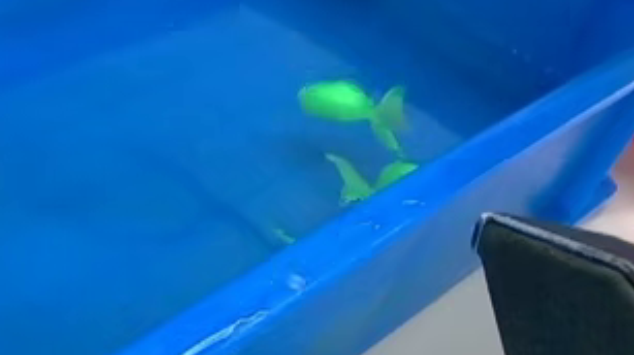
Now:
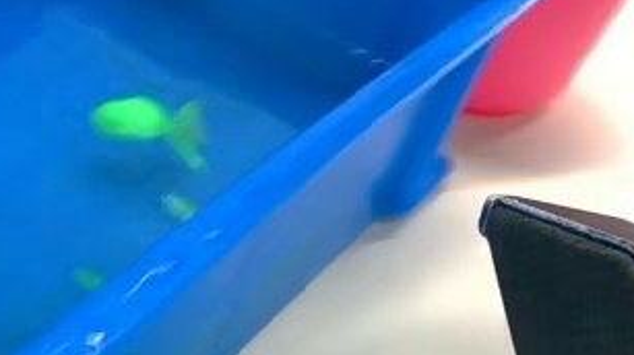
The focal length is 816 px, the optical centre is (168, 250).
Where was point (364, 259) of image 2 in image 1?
hidden
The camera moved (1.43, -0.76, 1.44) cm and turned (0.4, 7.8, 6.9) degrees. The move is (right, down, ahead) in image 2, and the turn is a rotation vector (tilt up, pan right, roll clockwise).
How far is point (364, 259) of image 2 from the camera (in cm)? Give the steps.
Match in image 1: hidden, so can't triangulate
Depth by eye: about 26.8 cm
